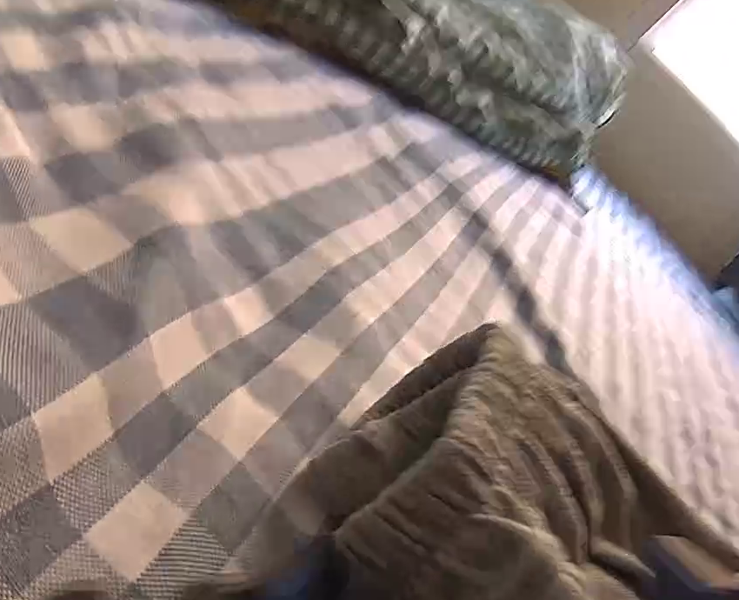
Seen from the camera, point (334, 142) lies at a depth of 42.5 cm.
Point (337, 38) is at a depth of 55.8 cm.
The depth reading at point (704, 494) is 39.4 cm.
